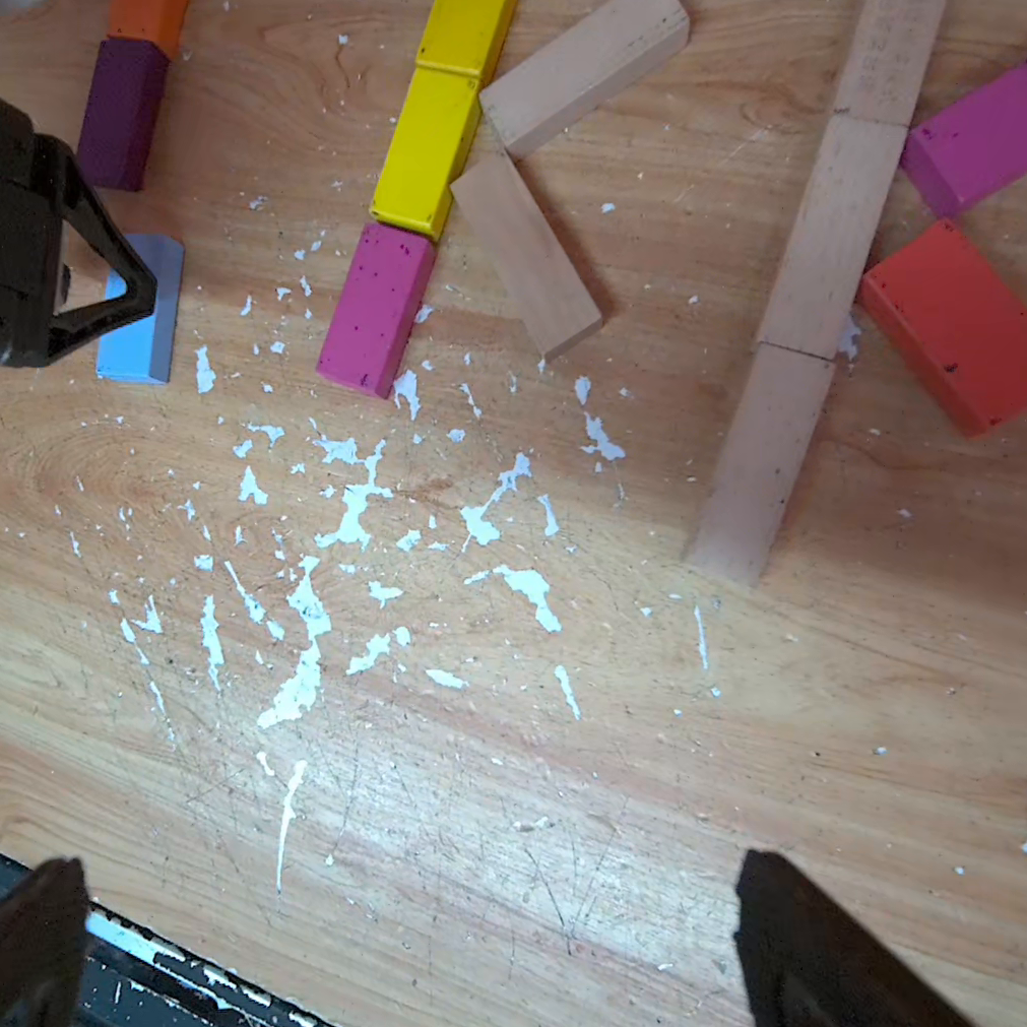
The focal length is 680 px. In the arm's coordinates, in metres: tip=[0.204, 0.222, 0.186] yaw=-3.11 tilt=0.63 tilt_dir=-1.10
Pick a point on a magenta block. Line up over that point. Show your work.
Magenta block: pixel (390, 268)
Spot straight below the gripper: (552, 696)
Offset right in the image ≈ -0.060 m
Offset up in the image ≈ 0.156 m
Image right, in the arm's axes = (cos(yaw), sin(yaw)) = (cos(-3.11), sin(-3.11)) = (-1.000, -0.032)
Image up, in the arm's axes = (-sin(yaw), cos(yaw)) = (0.032, -1.000)
Move = offset right · image right + offset up · image up = -0.060 · (-1.000, -0.032) + 0.156 · (0.032, -1.000) = (0.065, -0.154) m
New position = tip + move = (0.204, 0.222) + (0.065, -0.154) = (0.269, 0.068) m
Distance to move = √(0.065² + (-0.154)²) = 0.167 m
Lined up before moving (within 0.02 m)? 0.167 ≥ 0.02, so no
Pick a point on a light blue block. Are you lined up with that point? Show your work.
Light blue block: pixel (133, 352)
Spot straight below the gripper: (552, 696)
Offset right in the image ≈ -0.185 m
Offset up in the image ≈ 0.135 m
Image right, in the arm's axes = (cos(yaw), sin(yaw)) = (cos(-3.11), sin(-3.11)) = (-1.000, -0.032)
Image up, in the arm's axes = (-sin(yaw), cos(yaw)) = (0.032, -1.000)
Move = offset right · image right + offset up · image up = -0.185 · (-1.000, -0.032) + 0.135 · (0.032, -1.000) = (0.189, -0.129) m
New position = tip + move = (0.204, 0.222) + (0.189, -0.129) = (0.393, 0.093) m
Distance to move = √(0.189² + (-0.129)²) = 0.229 m
Lined up (within 0.02 m)? 0.229 ≥ 0.02, so no
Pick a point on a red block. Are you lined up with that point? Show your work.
Red block: pixel (986, 357)
Spot straight below the gripper: (552, 696)
Offset right in the image ≈ 0.138 m
Offset up in the image ≈ 0.107 m
Image right, in the arm's axes = (cos(yaw), sin(yaw)) = (cos(-3.11), sin(-3.11)) = (-1.000, -0.032)
Image up, in the arm's axes = (-sin(yaw), cos(yaw)) = (0.032, -1.000)
Move = offset right · image right + offset up · image up = 0.138 · (-1.000, -0.032) + 0.107 · (0.032, -1.000) = (-0.135, -0.111) m
New position = tip + move = (0.204, 0.222) + (-0.135, -0.111) = (0.069, 0.111) m
Distance to move = √((-0.135)² + (-0.111)²) = 0.175 m
Lined up (within 0.02 m)? 0.175 ≥ 0.02, so no
